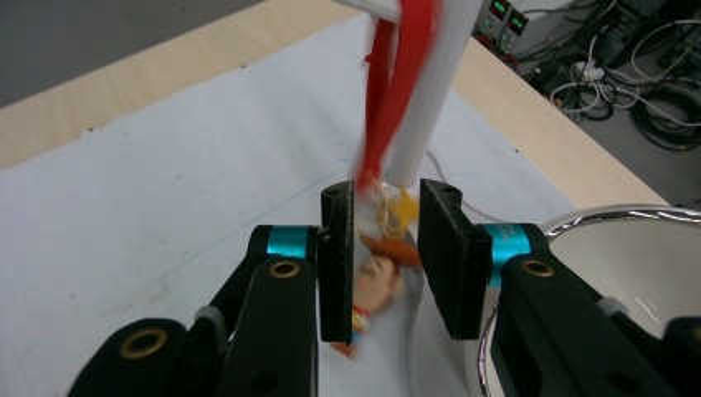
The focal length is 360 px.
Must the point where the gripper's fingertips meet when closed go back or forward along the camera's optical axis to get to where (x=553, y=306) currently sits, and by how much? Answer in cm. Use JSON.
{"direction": "back", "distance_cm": 5.5}

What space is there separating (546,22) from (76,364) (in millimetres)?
1383

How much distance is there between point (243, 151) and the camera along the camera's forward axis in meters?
0.267

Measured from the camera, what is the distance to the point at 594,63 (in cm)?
117.4

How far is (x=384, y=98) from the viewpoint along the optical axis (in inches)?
5.82

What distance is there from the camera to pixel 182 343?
5.5 centimetres

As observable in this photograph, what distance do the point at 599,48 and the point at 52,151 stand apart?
147.2 cm

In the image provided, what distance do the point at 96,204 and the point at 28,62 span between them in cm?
127.8

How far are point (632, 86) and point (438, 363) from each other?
138.7 centimetres

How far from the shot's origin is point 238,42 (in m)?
0.339

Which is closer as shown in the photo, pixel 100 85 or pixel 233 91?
pixel 233 91

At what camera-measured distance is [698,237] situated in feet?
0.446

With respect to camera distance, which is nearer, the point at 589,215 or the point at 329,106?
the point at 589,215

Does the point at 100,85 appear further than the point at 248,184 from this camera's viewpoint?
Yes

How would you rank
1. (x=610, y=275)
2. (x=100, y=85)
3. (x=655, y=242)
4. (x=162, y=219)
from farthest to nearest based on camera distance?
(x=100, y=85) → (x=162, y=219) → (x=610, y=275) → (x=655, y=242)

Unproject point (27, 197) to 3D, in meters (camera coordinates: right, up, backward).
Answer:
(-0.223, 0.000, -0.247)

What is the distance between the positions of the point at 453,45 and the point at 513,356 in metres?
0.116

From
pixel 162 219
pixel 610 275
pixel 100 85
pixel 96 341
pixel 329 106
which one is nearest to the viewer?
pixel 610 275

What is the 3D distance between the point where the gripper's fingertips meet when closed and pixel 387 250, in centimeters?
9.7

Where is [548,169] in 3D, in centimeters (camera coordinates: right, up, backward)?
(14.2, 2.0, -25.7)

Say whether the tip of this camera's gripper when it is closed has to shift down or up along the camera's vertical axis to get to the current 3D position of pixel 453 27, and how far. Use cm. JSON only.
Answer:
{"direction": "up", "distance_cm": 7.0}

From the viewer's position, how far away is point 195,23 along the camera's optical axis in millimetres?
1228

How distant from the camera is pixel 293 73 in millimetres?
302

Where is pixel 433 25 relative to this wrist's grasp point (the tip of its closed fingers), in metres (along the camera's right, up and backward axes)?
(0.022, 0.069, -0.018)

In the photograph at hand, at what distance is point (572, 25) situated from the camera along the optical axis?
1208 millimetres

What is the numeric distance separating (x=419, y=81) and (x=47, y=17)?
5.186ft

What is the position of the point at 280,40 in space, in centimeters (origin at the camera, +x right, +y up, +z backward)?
(-6.6, 14.9, -33.9)
